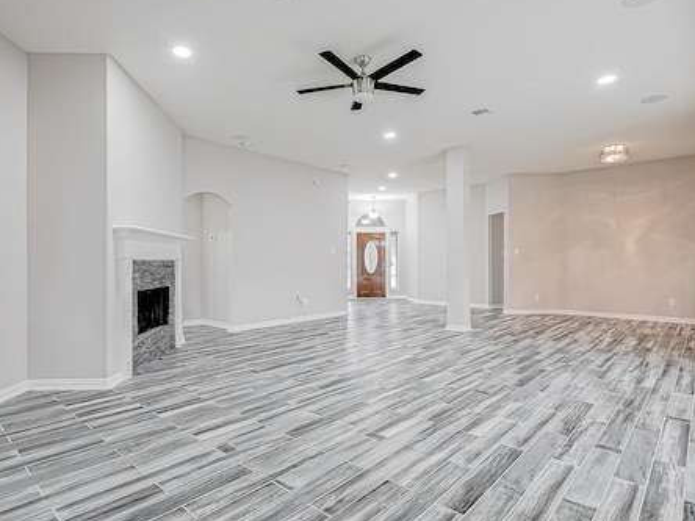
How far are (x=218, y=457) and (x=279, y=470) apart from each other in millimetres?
391

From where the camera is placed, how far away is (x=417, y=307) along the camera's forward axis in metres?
10.3

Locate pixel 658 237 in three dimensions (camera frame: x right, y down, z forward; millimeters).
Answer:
(5678, -433, 8068)

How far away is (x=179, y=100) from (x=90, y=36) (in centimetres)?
138

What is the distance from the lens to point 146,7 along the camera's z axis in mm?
2919

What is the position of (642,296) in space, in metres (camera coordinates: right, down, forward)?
(5.53, 0.68, 8.25)

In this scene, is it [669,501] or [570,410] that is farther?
[570,410]

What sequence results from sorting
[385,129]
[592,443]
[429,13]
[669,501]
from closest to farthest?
[669,501]
[592,443]
[429,13]
[385,129]

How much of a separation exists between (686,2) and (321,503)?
4.14 metres

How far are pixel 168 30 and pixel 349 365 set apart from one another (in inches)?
141

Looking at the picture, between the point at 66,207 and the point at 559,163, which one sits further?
the point at 559,163

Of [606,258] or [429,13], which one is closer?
[429,13]

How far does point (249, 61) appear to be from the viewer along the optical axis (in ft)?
12.4

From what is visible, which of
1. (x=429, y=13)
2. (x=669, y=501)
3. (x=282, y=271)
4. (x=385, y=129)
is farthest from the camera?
(x=282, y=271)

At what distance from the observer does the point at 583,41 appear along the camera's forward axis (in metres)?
3.64

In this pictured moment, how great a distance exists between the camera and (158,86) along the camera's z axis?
4.23m

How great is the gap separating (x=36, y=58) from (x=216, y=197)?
3.56 meters

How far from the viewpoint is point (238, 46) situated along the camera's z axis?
137 inches

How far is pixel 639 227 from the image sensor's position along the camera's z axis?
323 inches

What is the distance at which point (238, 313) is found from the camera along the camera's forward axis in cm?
662

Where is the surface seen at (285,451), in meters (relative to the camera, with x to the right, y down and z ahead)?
(-0.38, 1.13, 2.38)

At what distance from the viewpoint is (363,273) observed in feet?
40.7

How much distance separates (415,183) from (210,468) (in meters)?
8.75
